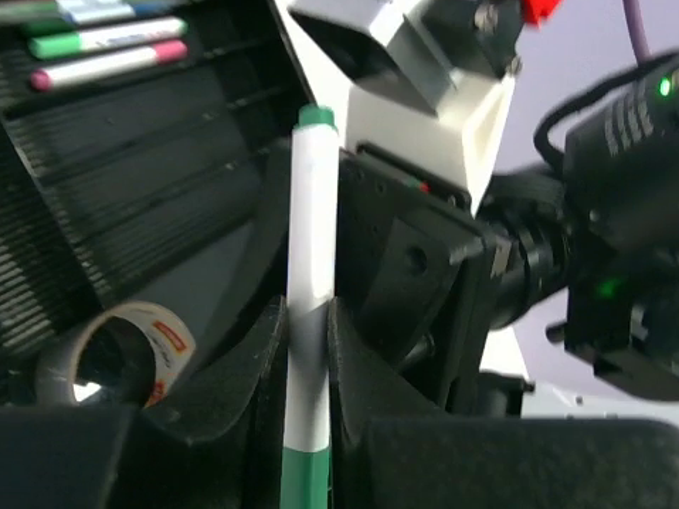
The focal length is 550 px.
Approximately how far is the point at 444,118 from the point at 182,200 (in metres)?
0.298

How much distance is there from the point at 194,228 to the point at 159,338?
9.1 cm

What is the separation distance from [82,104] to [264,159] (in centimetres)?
15.8

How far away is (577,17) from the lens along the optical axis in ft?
1.959

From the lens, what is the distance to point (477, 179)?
0.166 metres

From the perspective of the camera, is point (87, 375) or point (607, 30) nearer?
point (87, 375)

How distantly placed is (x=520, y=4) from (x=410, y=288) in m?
0.084

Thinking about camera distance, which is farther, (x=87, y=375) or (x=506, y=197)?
(x=87, y=375)

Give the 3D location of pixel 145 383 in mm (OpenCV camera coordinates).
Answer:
(-132, 87, 375)

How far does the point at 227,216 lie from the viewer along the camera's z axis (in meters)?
0.444

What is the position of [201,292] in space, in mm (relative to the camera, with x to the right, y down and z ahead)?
(-104, 29, 419)

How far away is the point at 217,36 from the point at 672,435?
48.4 cm

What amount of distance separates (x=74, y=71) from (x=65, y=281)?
138 mm

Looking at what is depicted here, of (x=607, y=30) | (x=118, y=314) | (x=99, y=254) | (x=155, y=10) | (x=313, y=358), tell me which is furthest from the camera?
(x=607, y=30)

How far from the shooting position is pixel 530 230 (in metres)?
0.201

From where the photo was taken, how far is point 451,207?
154mm

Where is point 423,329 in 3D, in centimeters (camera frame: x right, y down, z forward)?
(2.2, 2.0, 14.9)

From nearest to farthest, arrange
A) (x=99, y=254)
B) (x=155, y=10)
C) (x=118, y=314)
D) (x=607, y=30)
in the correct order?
(x=118, y=314)
(x=99, y=254)
(x=155, y=10)
(x=607, y=30)

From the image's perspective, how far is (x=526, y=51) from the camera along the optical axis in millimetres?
639

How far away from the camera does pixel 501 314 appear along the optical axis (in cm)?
19.8

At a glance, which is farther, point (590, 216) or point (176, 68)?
point (176, 68)

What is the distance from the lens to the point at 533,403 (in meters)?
0.456

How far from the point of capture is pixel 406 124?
16.6cm
